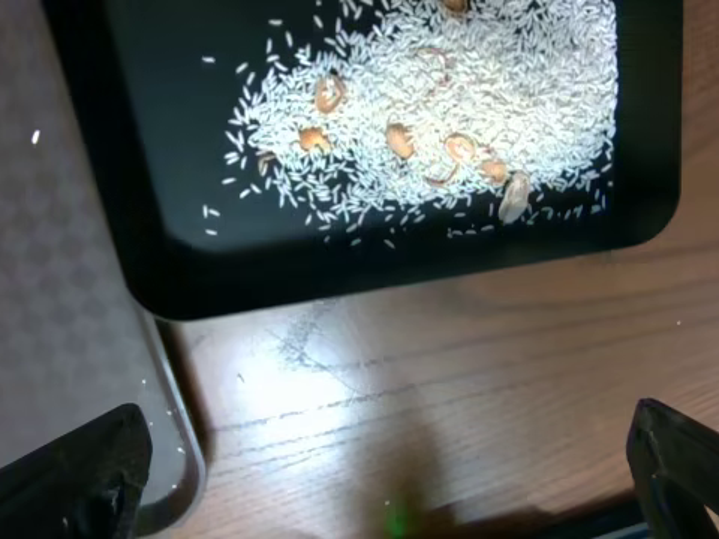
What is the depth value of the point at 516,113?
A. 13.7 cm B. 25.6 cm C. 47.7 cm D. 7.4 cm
B
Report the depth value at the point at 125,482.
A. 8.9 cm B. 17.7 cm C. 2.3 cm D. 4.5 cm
A
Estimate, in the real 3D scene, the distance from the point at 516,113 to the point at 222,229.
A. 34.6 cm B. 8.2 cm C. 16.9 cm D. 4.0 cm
C
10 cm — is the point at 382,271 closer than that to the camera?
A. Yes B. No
B
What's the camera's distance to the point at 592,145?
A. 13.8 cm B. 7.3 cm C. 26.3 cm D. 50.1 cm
C
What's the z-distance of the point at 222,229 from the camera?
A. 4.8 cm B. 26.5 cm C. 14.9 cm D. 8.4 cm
B
